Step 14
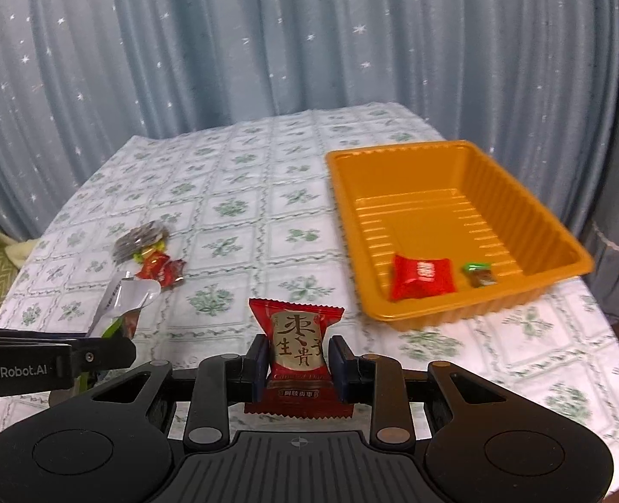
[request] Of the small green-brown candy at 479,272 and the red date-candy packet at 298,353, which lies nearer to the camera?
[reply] the red date-candy packet
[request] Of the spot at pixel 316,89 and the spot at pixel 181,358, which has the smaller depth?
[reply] the spot at pixel 181,358
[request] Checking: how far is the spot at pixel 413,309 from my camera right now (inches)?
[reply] about 8.0 inches
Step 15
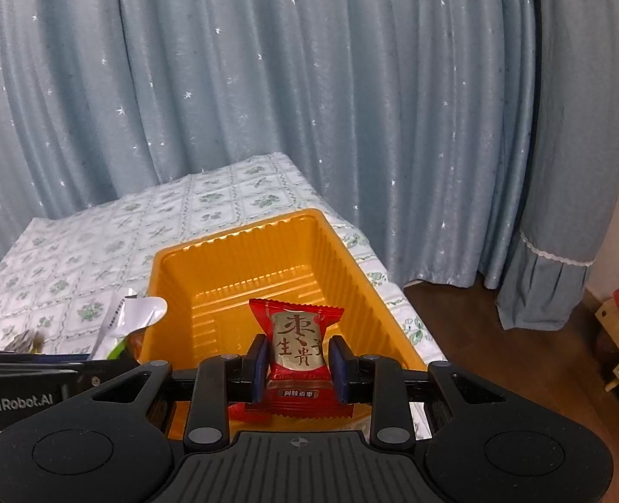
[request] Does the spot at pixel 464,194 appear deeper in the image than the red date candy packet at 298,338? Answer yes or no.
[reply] yes
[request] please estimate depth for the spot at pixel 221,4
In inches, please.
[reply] about 22.8 inches
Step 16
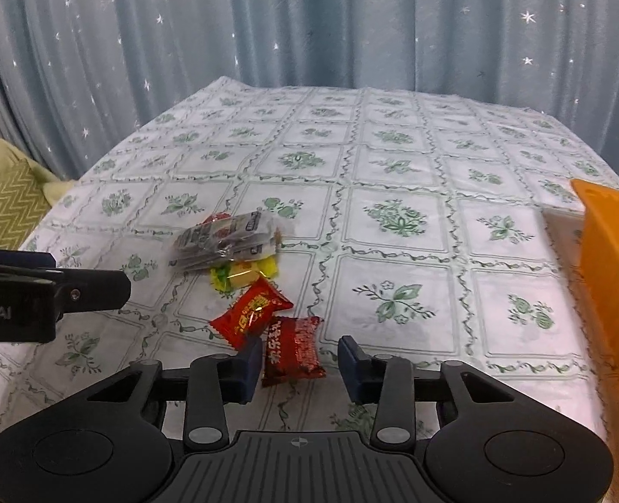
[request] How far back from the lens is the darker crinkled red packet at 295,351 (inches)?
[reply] about 6.1 inches
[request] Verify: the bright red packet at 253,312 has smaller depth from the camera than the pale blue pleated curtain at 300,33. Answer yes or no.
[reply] yes
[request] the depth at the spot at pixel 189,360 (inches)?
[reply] about 6.9 inches
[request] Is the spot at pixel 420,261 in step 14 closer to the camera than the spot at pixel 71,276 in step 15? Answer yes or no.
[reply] yes
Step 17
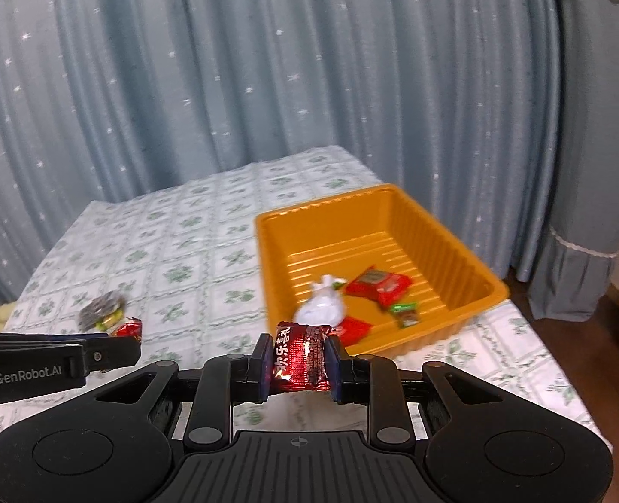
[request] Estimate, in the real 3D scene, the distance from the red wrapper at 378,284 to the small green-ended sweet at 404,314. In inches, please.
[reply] about 1.7 inches
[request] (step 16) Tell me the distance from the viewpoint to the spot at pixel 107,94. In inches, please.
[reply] about 27.7 inches
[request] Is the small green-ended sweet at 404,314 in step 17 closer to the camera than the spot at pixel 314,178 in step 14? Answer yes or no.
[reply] yes
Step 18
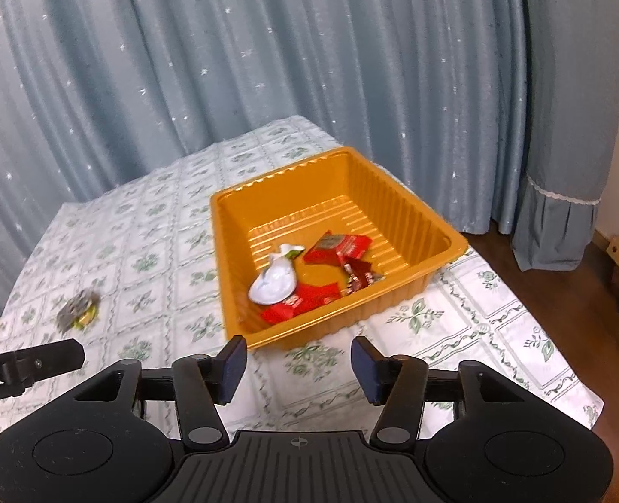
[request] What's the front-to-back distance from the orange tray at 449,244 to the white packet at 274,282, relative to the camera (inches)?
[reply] about 2.0 inches
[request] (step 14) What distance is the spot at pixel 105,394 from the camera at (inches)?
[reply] about 2.5 inches
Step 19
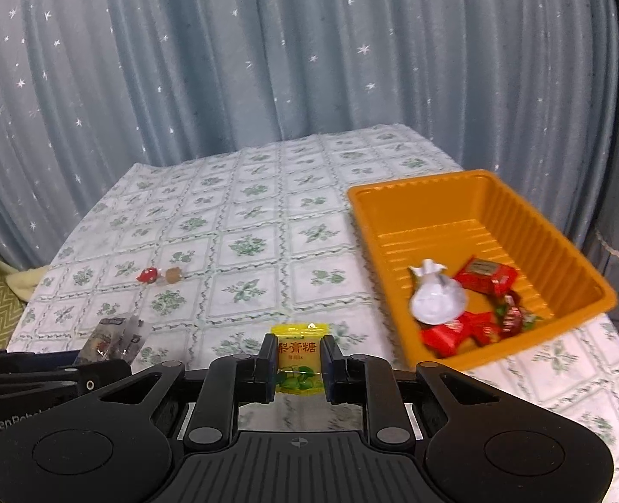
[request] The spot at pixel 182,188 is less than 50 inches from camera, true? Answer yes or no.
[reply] yes
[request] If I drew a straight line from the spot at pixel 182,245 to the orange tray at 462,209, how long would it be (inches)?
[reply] about 16.3 inches
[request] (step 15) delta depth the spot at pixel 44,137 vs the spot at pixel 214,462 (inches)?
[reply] about 22.2 inches
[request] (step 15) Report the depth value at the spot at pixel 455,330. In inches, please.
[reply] about 46.8 inches
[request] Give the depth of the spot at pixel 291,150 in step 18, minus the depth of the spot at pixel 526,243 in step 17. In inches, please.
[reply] -22.2 inches
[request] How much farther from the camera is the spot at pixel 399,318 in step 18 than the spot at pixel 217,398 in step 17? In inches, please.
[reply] 8.7 inches
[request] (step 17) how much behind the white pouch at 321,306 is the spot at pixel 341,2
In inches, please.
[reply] about 15.8 inches
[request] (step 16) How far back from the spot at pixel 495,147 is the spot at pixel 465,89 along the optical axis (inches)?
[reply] about 9.4 inches
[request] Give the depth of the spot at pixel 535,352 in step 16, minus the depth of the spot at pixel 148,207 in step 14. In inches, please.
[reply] -13.1 inches
